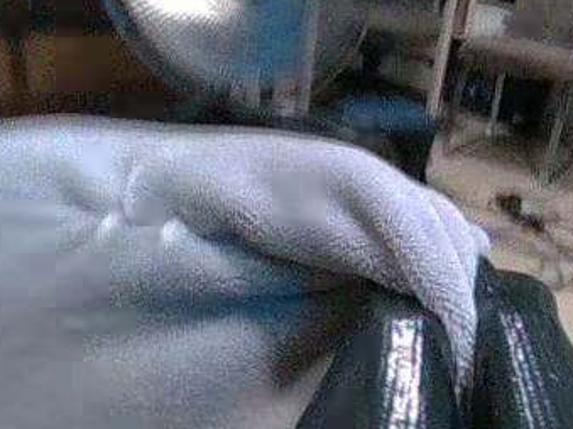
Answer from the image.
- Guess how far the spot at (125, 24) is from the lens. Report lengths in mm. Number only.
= 988
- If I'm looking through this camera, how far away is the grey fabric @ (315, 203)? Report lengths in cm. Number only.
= 9.2
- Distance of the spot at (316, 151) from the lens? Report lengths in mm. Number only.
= 100
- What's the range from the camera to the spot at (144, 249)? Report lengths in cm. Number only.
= 11.4
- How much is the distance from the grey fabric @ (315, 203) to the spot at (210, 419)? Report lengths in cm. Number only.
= 3.6
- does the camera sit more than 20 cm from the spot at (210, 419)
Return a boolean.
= False
